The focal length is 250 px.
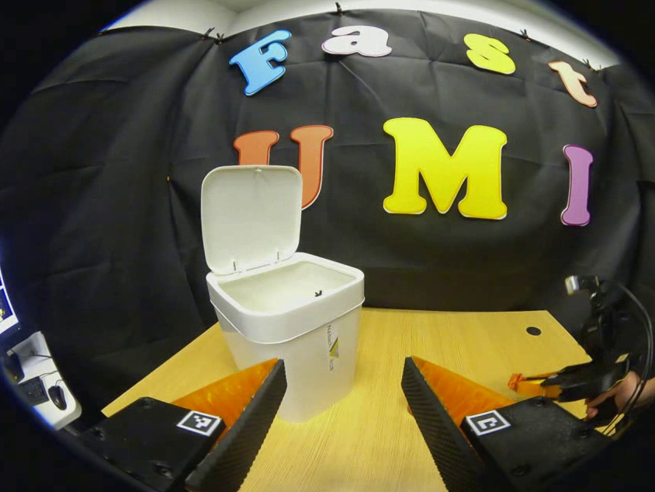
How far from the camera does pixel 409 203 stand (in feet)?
1.98

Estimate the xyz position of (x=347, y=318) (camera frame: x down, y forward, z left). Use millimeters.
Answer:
(113, 329, -26)

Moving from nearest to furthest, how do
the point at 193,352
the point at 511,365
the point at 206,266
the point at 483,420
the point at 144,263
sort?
the point at 483,420
the point at 511,365
the point at 193,352
the point at 144,263
the point at 206,266

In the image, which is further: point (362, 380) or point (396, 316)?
point (396, 316)

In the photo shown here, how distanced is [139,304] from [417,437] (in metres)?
0.90

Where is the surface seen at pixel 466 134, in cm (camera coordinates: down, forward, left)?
(-34.4, 52.3, -35.6)

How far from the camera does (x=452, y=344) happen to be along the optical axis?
51.5 cm

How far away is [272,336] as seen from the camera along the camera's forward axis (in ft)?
0.82

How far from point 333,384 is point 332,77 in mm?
862

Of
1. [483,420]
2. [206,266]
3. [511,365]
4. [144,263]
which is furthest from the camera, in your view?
[206,266]

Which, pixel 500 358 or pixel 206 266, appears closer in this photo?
pixel 500 358

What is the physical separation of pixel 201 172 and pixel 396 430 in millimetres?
911

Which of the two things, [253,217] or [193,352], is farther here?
[193,352]

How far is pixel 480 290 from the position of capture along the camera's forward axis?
61.7 cm

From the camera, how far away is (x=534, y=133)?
45.3cm

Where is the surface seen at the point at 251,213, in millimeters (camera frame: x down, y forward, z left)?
(-60, 386, 123)

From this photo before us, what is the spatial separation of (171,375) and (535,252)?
101.1 centimetres

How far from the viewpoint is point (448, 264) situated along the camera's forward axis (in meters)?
0.62

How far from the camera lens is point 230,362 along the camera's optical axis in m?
0.48

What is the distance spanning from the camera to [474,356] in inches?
17.91

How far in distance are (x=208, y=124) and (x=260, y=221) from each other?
58.2cm

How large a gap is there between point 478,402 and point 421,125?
0.67 meters

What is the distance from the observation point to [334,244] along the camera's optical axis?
682mm
